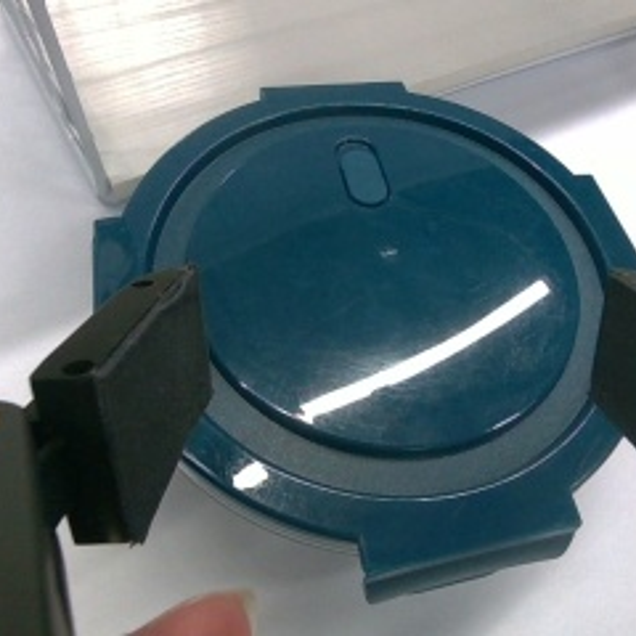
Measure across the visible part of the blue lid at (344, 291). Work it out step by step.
Actual size ≈ 14.2 cm
Edge pixels: (161, 159), (592, 469)
Apparent size = √((592 − 161)² + (469 − 159)²) = 531 px
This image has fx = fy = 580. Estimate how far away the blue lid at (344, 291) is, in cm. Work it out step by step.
Depth = focal length × actual size / apparent size = 580 × 14.2 / 531 = 15.5 cm
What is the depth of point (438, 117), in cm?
19.2
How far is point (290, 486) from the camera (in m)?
0.12
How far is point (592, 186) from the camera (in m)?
0.18
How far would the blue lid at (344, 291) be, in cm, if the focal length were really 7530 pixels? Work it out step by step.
Depth = focal length × actual size / apparent size = 7530 × 14.2 / 531 = 201.4 cm
